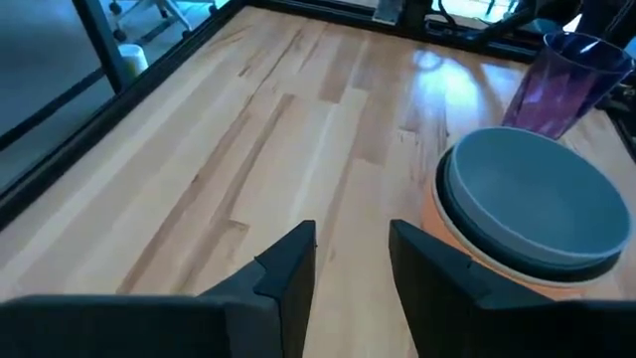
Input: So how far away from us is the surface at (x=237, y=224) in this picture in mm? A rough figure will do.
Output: roughly 348 mm
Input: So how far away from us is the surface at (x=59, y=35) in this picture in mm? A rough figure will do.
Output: roughly 1987 mm
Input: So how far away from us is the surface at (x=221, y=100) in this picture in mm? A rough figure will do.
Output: roughly 488 mm
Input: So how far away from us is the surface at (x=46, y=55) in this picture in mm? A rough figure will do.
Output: roughly 1834 mm
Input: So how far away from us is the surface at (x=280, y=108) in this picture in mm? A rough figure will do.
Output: roughly 487 mm
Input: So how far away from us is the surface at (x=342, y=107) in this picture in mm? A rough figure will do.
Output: roughly 501 mm
